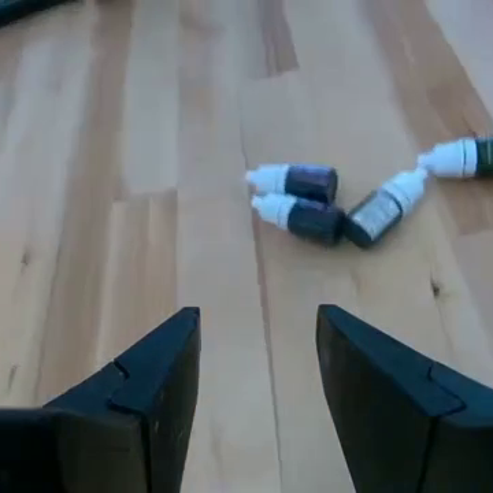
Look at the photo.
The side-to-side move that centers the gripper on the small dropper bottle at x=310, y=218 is 3.2 centimetres right.
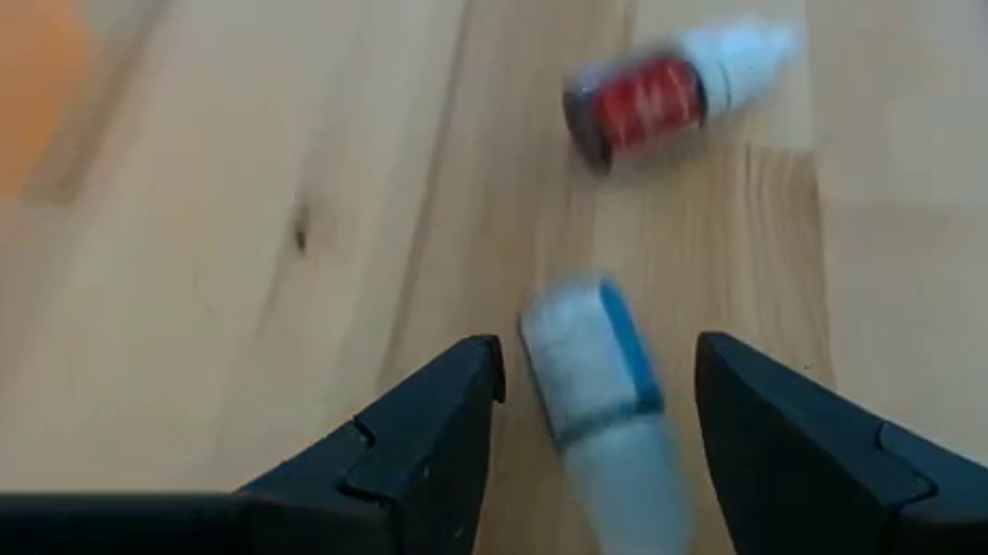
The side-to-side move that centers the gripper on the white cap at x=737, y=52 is 2.9 centimetres right.
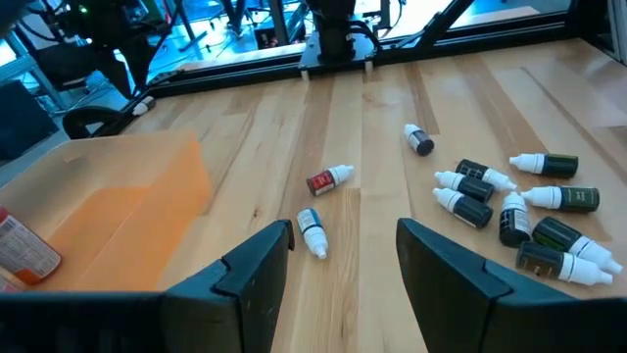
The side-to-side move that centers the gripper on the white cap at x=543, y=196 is 16.5 centimetres right.
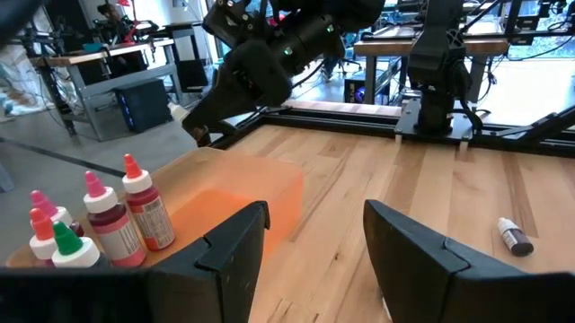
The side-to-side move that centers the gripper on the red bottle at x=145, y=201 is 16.6 centimetres left.
